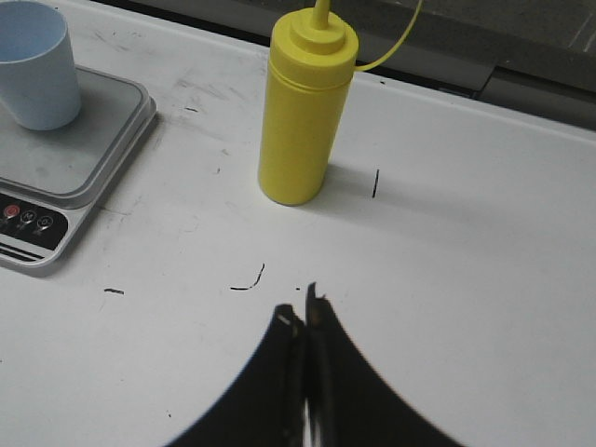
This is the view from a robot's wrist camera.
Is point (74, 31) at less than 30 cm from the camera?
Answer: No.
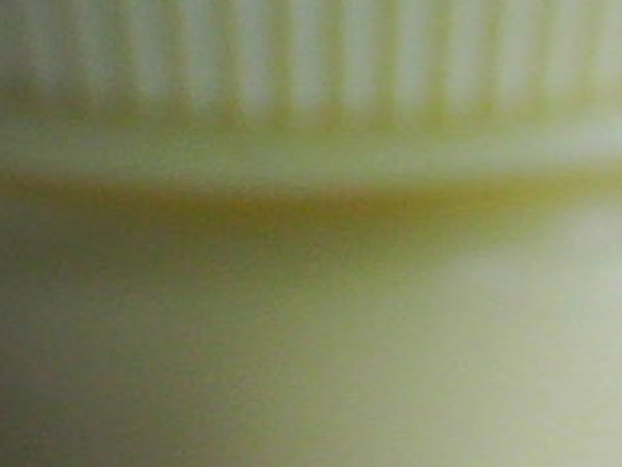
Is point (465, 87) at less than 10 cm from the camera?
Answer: Yes.
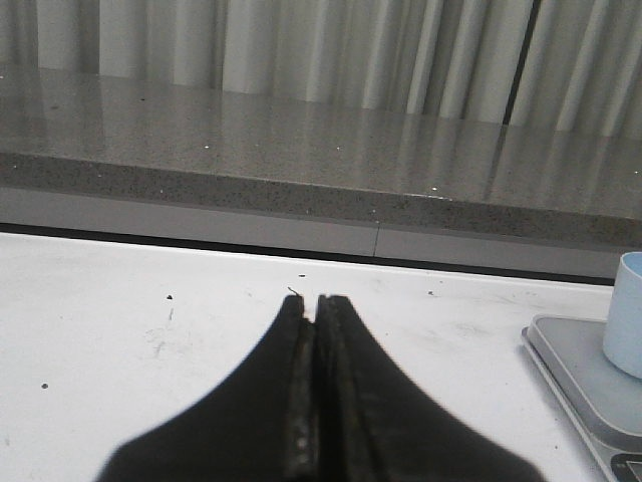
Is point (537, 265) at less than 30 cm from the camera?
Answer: No.
